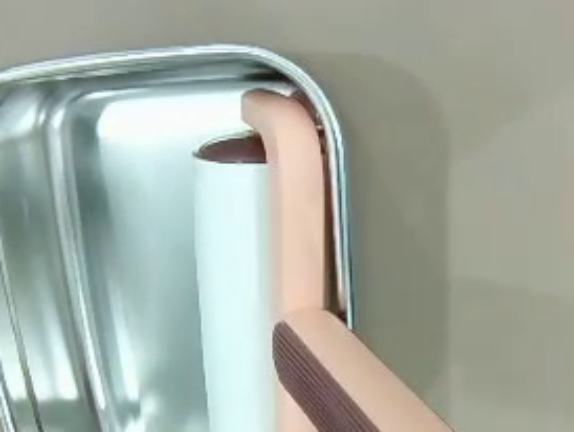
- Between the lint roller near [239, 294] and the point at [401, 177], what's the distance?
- 7.2 cm
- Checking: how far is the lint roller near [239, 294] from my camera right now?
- 23.1 cm
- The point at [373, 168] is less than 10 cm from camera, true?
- no
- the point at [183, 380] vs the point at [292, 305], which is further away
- the point at [183, 380]
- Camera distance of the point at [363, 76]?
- 25.5 cm
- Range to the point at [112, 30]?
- 26.9 cm
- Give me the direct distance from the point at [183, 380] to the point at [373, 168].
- 11.5 cm
